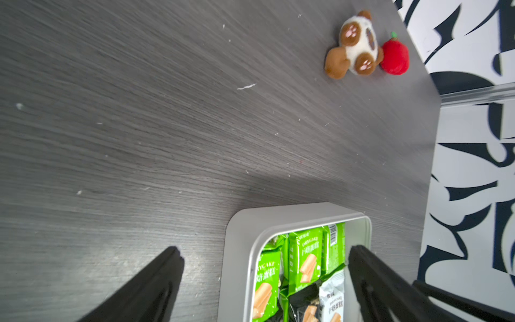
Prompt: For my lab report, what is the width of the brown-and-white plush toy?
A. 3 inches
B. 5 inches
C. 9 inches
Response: A. 3 inches

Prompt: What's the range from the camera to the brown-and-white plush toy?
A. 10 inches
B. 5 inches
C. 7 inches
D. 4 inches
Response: A. 10 inches

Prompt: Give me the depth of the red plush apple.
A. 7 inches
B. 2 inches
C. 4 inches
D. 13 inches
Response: D. 13 inches

